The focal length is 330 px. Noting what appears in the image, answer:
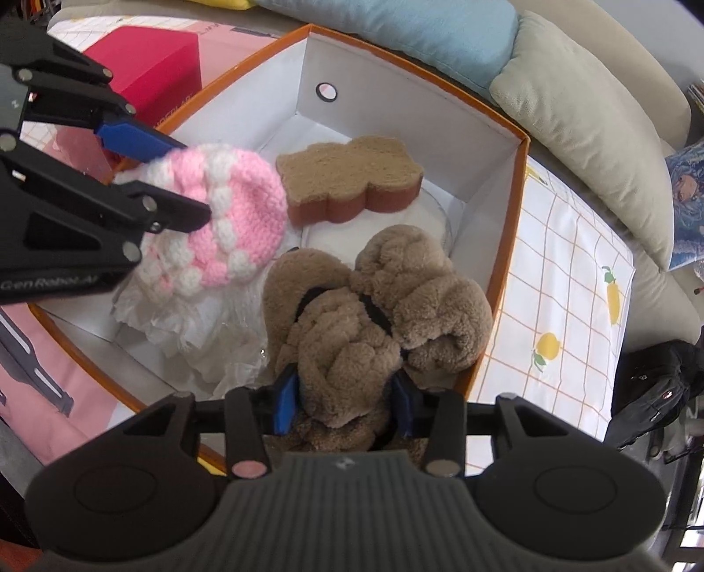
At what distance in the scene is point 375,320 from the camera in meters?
0.135

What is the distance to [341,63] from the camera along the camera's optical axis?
237 millimetres

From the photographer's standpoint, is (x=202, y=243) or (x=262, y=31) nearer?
(x=202, y=243)

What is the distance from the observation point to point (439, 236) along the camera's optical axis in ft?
0.979

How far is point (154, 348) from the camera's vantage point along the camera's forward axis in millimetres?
215

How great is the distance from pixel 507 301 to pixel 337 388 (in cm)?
24.6

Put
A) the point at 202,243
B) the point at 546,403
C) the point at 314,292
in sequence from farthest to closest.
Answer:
the point at 546,403 > the point at 314,292 > the point at 202,243

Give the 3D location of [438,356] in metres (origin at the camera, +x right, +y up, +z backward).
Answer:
(0.038, -0.024, -0.131)

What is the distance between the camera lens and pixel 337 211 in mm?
252

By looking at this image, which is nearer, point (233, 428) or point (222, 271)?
point (233, 428)

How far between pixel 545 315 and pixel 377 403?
0.899ft

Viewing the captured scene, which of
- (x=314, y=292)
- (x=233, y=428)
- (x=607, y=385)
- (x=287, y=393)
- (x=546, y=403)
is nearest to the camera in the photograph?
(x=233, y=428)

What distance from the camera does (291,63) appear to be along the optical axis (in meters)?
0.233

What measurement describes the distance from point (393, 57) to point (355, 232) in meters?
0.157

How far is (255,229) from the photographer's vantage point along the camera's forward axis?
0.558 feet

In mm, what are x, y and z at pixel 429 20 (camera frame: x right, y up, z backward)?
(113, 385, -327)

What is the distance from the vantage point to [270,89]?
237 millimetres

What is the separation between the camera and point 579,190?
0.411 metres

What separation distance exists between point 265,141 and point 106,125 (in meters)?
0.214

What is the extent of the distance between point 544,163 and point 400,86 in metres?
0.310

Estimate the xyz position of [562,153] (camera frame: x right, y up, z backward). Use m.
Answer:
(0.309, 0.206, -0.366)

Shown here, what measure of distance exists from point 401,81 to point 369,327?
221mm

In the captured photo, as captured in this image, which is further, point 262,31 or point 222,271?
point 262,31
